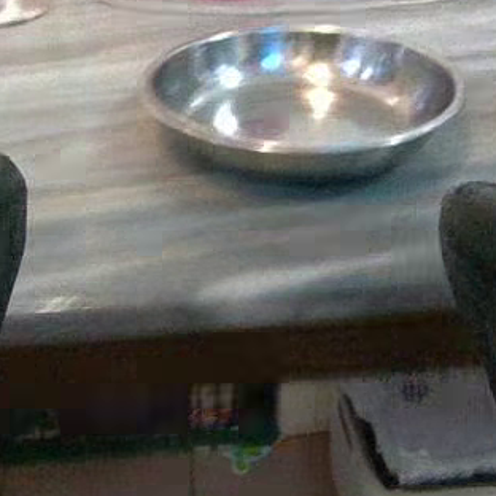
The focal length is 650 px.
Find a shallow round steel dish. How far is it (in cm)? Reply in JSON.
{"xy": [301, 97], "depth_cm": 35.0}
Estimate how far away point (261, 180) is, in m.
0.291
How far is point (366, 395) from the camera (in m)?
0.731
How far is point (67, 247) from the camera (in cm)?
25.7
